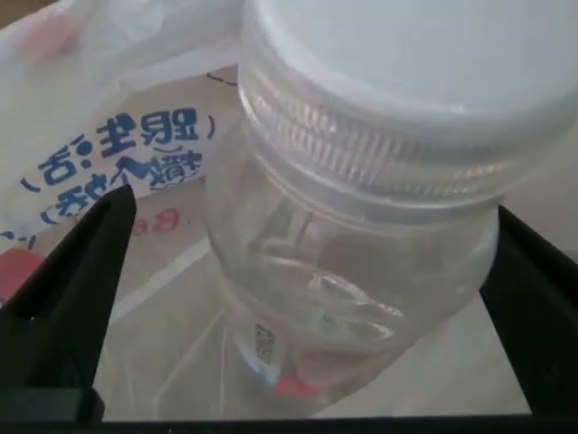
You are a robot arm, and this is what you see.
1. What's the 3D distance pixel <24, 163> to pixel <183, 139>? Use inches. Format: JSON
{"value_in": 3.2}
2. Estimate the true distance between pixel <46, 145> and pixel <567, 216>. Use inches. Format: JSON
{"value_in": 11.9}
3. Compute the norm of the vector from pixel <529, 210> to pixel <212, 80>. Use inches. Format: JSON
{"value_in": 8.2}
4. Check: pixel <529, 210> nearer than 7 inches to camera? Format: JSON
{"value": false}
